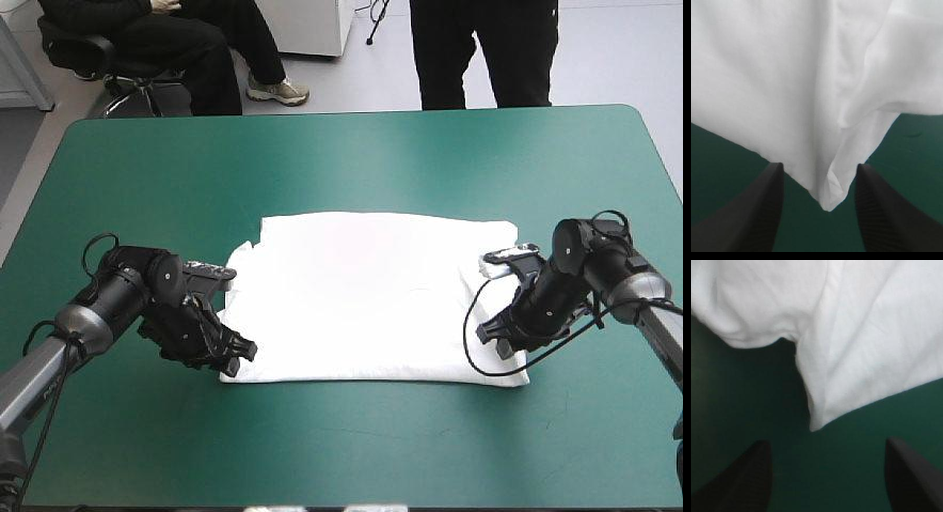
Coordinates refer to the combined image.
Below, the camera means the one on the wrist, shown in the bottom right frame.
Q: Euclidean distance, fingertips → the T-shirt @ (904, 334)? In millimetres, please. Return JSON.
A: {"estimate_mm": 80}
